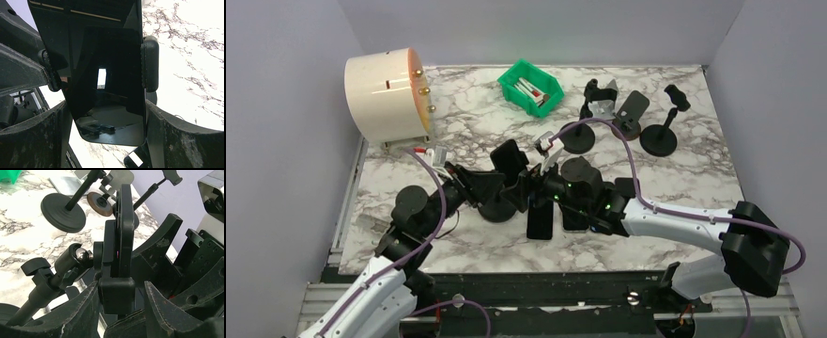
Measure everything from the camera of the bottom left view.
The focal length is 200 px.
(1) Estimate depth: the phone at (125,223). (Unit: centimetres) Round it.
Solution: 12 cm
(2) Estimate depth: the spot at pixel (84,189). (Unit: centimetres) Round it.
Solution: 45 cm
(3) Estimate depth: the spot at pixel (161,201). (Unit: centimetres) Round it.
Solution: 85 cm
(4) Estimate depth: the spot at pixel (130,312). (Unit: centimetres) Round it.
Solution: 15 cm
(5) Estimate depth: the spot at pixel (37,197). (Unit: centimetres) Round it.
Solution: 48 cm
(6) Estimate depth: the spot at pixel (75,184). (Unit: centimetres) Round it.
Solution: 59 cm
